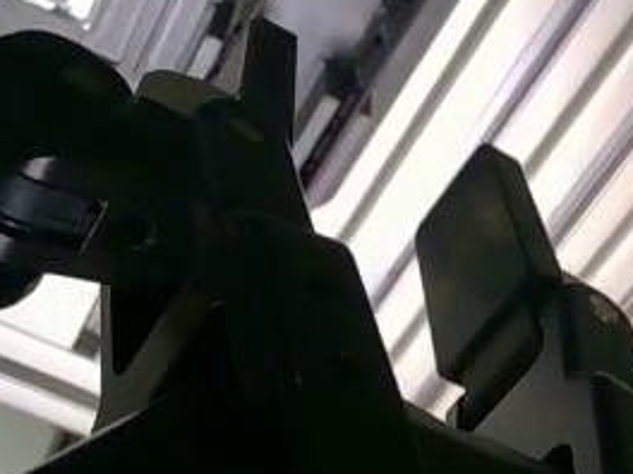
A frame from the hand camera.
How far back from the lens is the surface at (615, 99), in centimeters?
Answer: That's 28.6 cm.
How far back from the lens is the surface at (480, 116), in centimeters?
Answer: That's 29.1 cm.
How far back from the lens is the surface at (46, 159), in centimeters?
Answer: That's 9.5 cm.
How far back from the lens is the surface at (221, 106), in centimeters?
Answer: That's 11.8 cm.
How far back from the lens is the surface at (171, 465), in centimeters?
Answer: That's 7.7 cm.
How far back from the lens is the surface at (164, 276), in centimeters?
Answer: That's 10.7 cm.
